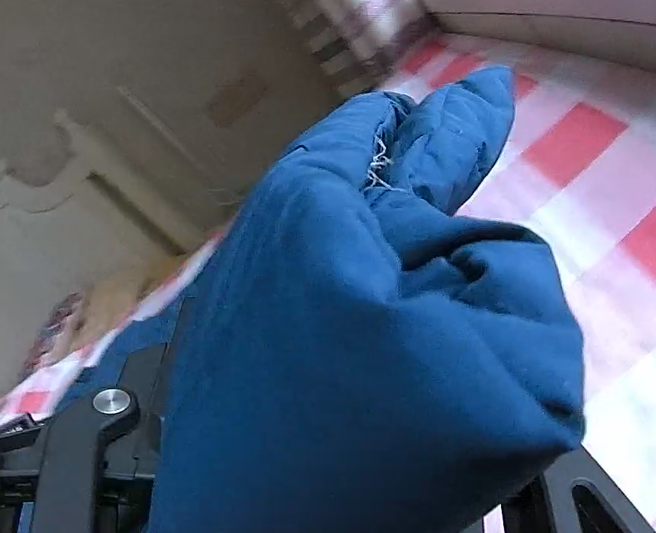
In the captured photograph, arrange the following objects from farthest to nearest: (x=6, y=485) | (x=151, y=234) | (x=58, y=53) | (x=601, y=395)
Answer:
(x=151, y=234) > (x=58, y=53) > (x=601, y=395) > (x=6, y=485)

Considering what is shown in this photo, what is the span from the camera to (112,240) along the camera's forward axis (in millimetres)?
1327

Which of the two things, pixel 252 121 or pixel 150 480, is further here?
pixel 252 121

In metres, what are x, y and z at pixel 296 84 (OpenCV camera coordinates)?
(-0.077, -0.487, 1.196)

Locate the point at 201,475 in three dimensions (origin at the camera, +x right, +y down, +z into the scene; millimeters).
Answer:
(-18, 33, 67)

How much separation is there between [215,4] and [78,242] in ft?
2.737

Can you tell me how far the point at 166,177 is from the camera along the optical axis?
127.0cm

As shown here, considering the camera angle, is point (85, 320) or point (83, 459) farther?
point (85, 320)

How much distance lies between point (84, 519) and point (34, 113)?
1.421 meters

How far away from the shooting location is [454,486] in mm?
51

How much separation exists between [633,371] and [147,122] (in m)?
1.292

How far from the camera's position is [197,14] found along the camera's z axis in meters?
1.067

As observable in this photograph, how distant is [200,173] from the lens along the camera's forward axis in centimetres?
128.0

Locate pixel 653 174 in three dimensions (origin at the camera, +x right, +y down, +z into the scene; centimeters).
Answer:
(14.3, -3.2, 16.5)

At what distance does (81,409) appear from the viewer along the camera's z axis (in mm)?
78

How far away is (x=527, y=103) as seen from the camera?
0.274 metres

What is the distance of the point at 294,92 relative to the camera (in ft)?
3.955

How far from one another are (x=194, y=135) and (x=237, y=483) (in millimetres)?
1278

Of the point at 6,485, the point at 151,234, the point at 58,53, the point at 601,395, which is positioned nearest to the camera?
the point at 6,485

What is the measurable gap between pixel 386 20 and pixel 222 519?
0.572 metres

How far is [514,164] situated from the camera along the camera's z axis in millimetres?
246

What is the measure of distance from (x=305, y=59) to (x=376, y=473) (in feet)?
4.105

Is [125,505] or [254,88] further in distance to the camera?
[254,88]
